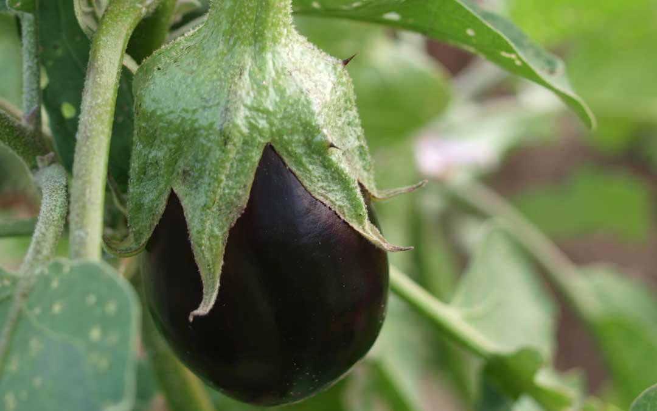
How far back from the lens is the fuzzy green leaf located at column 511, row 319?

62.2 cm

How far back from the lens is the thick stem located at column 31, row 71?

41.3 cm

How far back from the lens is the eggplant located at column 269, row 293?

36.9 cm

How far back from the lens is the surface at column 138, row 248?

38.0 cm

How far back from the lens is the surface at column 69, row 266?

32.5 cm

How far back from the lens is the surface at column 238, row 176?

36.5 cm

